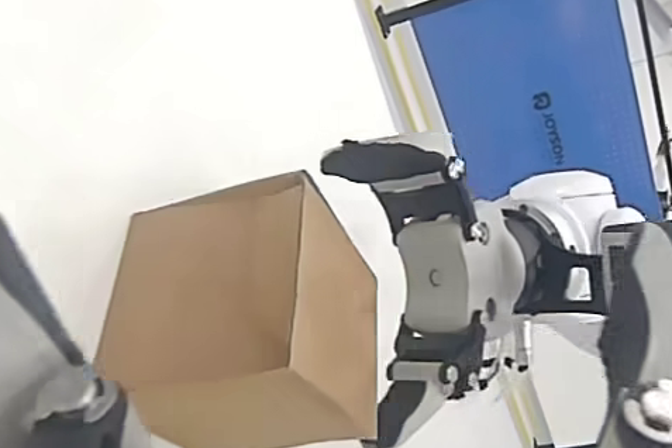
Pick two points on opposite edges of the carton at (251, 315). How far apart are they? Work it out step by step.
True size ≈ 11.1 cm
Endpoints: (101, 335), (377, 300)
Apparent size = √((377 - 101)² + (335 - 300)²) = 278 px
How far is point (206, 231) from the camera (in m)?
0.26
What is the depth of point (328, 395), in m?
0.24
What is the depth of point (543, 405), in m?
4.24
